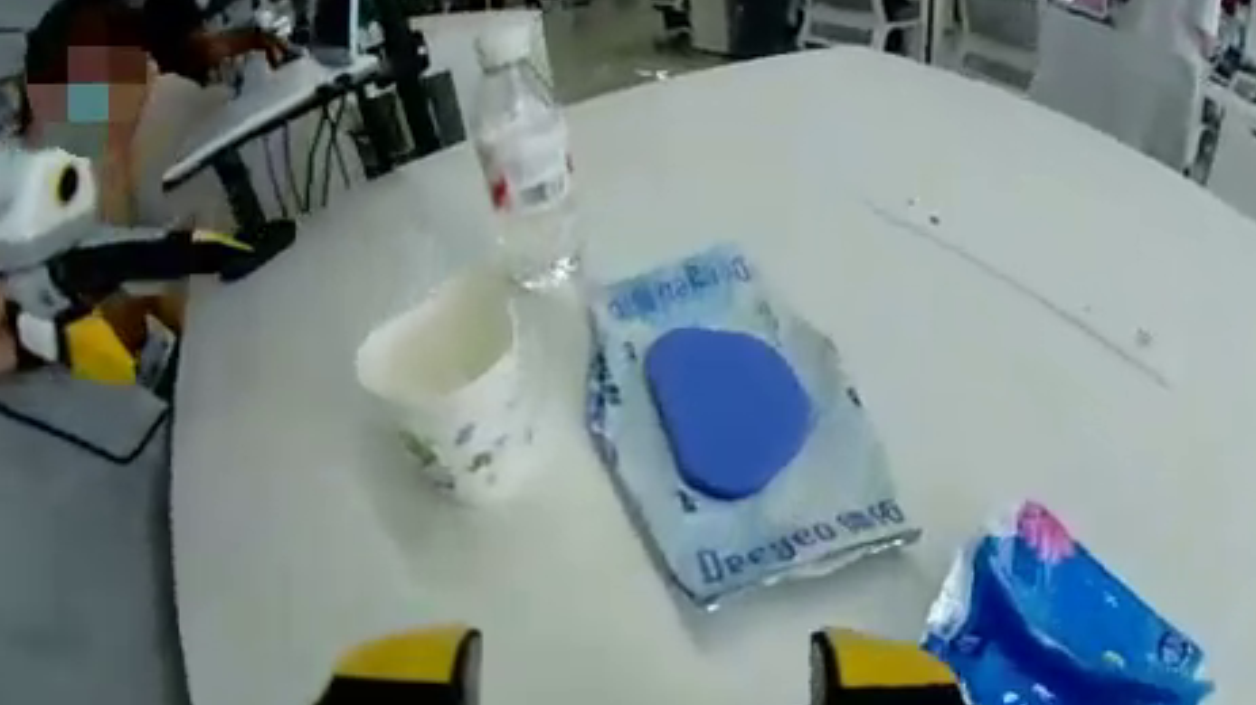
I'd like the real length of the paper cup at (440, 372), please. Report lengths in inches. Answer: 3.7in.
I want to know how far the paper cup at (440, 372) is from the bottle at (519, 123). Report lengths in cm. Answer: 15.6cm.
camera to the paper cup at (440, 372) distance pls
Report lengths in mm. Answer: 257mm.
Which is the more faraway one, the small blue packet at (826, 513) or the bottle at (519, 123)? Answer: The bottle.
